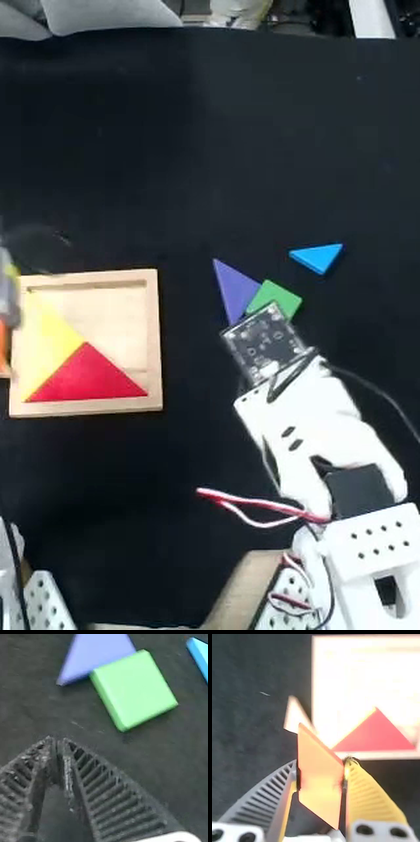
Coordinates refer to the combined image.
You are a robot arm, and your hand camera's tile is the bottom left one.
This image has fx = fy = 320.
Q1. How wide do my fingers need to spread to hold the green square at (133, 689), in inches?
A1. Around 1.5 inches, I'd say.

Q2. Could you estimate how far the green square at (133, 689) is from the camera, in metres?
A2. The depth is 0.172 metres.

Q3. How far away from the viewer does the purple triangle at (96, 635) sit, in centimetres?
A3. I'd say 17.8 centimetres.

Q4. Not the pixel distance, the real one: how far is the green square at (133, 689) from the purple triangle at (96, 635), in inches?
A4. It's about 1.4 inches.

